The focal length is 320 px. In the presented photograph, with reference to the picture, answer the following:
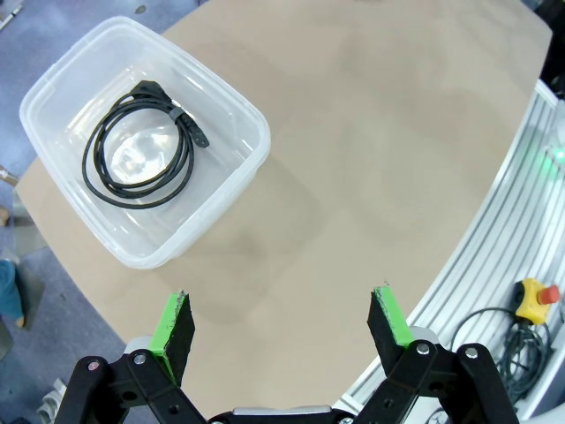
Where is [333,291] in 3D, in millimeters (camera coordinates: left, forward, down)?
(-65, 398, 94)

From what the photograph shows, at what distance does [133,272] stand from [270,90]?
32.7 cm

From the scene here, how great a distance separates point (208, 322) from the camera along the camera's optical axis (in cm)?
38.5

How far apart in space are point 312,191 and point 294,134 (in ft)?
0.285

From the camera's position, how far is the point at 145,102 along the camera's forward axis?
1.288ft

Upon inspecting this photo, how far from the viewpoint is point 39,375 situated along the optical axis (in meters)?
1.130

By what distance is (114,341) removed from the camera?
1198 millimetres

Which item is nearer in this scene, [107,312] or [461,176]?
[107,312]

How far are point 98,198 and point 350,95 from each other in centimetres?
40.1

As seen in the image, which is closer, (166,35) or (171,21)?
(166,35)

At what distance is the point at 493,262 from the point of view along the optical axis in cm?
56.0

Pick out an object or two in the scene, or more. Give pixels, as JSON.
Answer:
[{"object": "tub", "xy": [231, 199]}]

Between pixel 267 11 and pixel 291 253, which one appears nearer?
pixel 291 253

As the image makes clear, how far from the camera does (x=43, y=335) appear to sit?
1.179m

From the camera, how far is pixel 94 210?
30.0 centimetres

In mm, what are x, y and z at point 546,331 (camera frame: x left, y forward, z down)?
(-615, 525, 265)

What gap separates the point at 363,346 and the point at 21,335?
1.699 metres

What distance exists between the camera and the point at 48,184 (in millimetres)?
417
